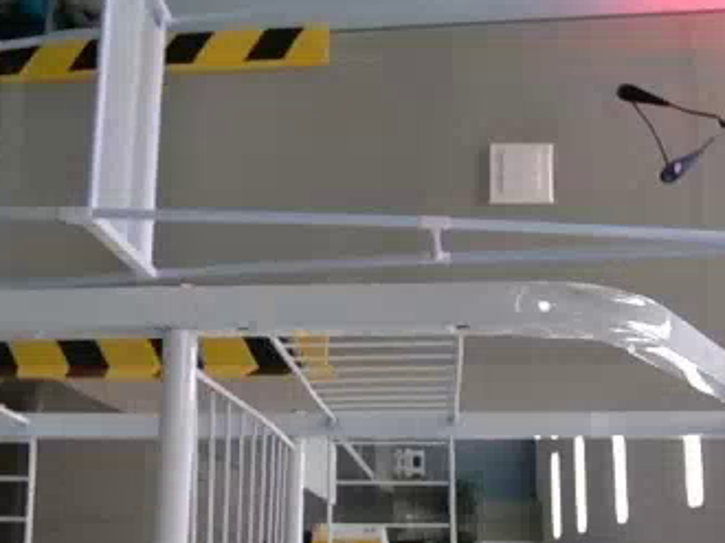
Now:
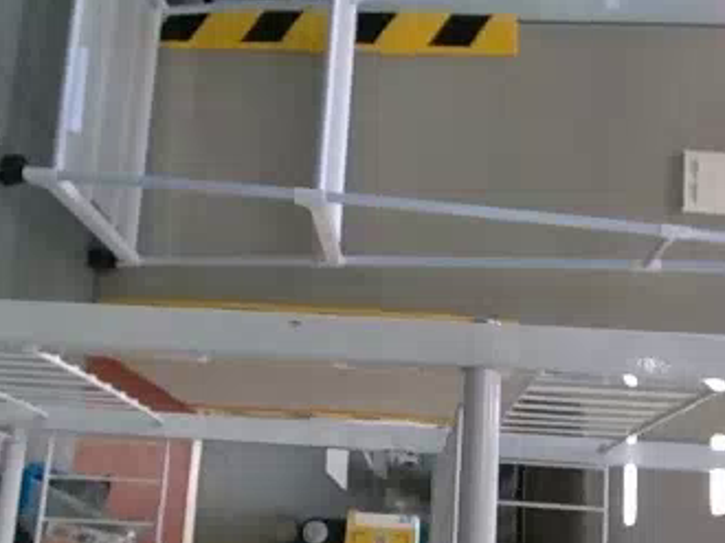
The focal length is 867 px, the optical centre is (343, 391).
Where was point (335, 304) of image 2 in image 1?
hidden
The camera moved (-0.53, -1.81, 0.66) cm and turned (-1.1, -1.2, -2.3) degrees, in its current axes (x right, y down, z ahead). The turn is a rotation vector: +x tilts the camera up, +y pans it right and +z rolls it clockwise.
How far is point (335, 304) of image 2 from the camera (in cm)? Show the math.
In image 1: hidden, so can't triangulate
Depth ≈ 161.4 cm
